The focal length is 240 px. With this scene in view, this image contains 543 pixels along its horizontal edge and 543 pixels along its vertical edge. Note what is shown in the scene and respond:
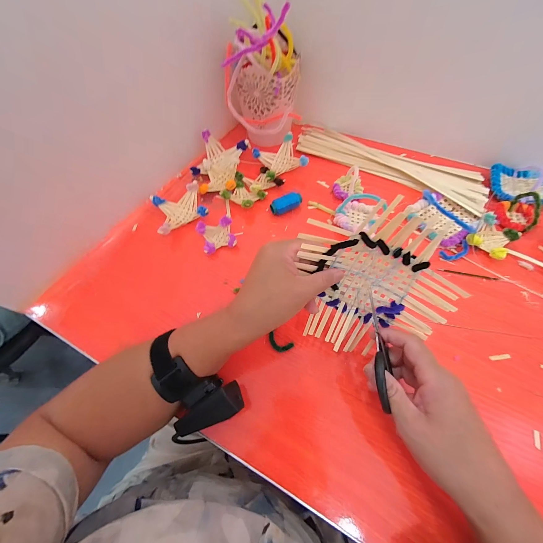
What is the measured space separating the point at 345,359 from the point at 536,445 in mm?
206

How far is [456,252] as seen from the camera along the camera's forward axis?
0.36m

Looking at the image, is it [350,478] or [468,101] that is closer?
[350,478]

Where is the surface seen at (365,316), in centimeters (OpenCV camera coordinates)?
(10.7, 5.1, 27.2)

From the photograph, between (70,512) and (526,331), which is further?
(526,331)

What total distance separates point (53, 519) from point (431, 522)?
31.6 cm

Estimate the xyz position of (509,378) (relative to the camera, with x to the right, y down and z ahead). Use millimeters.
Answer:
(281, 126, 282)

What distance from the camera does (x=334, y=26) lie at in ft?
1.67

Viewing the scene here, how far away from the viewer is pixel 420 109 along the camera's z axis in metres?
0.51

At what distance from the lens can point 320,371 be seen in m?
0.29

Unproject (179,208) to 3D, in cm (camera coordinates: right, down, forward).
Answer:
(-16.3, -11.2, 42.3)

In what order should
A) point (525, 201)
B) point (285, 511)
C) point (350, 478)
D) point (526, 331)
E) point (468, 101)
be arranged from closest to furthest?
1. point (350, 478)
2. point (285, 511)
3. point (526, 331)
4. point (525, 201)
5. point (468, 101)

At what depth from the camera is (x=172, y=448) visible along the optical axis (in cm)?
43.9

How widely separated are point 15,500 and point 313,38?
79.8cm

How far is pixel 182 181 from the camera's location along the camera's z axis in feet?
1.53

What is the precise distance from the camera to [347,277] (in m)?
0.26

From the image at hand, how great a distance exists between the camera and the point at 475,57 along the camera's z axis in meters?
0.44

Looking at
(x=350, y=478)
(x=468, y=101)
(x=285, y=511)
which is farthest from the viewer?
(x=468, y=101)

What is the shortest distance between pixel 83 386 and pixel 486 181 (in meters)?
0.65

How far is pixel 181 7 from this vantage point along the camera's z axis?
1.310 ft

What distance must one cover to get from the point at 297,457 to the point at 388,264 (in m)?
0.23

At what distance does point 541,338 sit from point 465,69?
49.0 cm

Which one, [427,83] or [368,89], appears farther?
[368,89]
